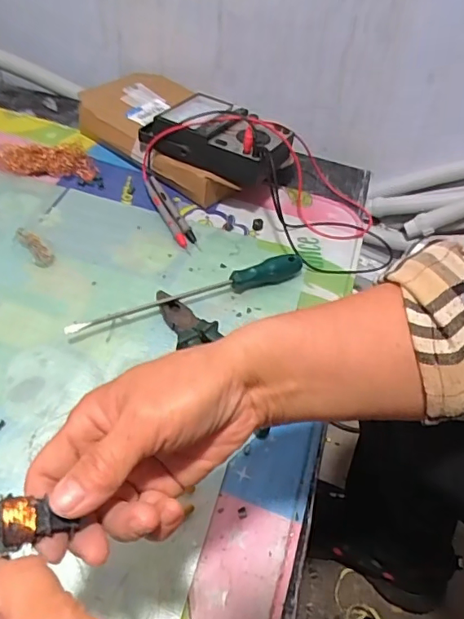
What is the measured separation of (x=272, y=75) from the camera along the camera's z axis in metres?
0.86

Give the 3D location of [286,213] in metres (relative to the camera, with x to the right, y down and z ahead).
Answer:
(0.077, -0.136, 0.717)

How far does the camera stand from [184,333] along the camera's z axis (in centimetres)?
53.9

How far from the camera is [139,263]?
0.62 m

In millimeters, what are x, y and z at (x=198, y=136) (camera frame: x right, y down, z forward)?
(-43, -221, 643)

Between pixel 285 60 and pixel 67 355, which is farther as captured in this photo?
pixel 285 60

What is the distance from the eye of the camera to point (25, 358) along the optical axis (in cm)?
51.7

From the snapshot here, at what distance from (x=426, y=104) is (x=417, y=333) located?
672 millimetres

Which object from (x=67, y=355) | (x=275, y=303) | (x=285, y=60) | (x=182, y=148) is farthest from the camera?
(x=285, y=60)

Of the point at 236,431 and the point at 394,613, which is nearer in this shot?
the point at 236,431

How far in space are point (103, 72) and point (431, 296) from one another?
83.6cm

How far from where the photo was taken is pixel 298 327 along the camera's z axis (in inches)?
11.50

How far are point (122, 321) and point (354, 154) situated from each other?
0.60m

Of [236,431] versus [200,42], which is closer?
[236,431]

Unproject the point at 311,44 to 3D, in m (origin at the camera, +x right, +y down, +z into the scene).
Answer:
(0.126, -0.423, 0.804)

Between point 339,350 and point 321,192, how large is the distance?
563 mm

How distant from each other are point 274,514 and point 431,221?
608 millimetres

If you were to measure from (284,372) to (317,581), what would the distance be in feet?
1.75

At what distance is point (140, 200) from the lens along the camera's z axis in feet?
2.30

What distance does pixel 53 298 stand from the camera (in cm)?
57.4

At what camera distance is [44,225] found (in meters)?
0.65

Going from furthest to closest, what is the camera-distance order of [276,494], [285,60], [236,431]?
[285,60] → [276,494] → [236,431]

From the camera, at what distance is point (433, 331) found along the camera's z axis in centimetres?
29.5
